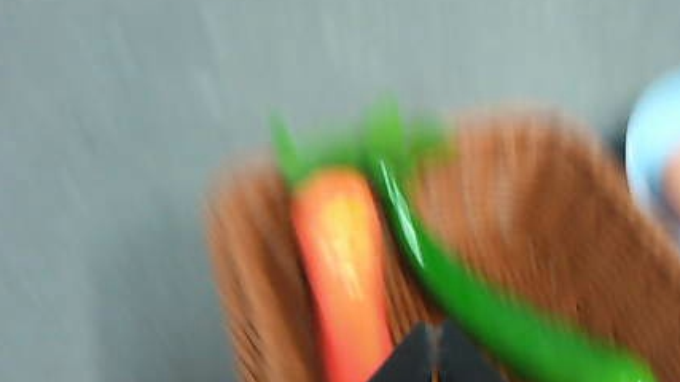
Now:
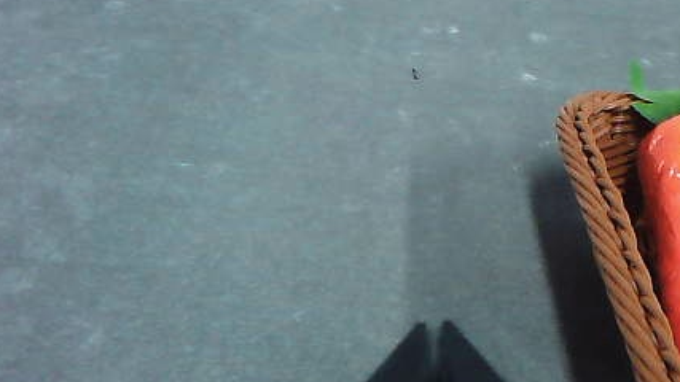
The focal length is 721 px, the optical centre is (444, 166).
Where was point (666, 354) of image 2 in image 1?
out of view
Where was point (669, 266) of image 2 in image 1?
[324, 347]
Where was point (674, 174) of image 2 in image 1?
[318, 250]
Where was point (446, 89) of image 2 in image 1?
[120, 136]
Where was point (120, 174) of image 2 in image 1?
out of view
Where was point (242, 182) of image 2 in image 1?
out of view
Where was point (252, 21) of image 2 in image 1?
out of view
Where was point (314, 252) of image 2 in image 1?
out of view
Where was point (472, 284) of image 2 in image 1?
out of view
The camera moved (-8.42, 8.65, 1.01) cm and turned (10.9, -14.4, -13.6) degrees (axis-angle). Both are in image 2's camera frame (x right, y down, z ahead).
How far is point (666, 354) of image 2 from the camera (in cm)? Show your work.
Same point in image 1: out of view, so can't triangulate
Depth by eye ≈ 20.3 cm
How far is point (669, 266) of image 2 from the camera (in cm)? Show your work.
Same point in image 1: (324, 347)
Lens distortion: small
With the camera's turn undone = (324, 347) rotated by (-10.9, 14.4, 13.6) degrees = (445, 483)
Shift in x = 445 − 669 = -224 px
Pixels from centre = 445 − 444 = 1 px
Depth = (focal length × move right − pixels from centre × move ahead) / shift = (721 × (-8.42) − 1 × 1.01) / (-224) = (-6070.82 − 1.01) / (-224) = -6071.83 / (-224) = 27.1 cm
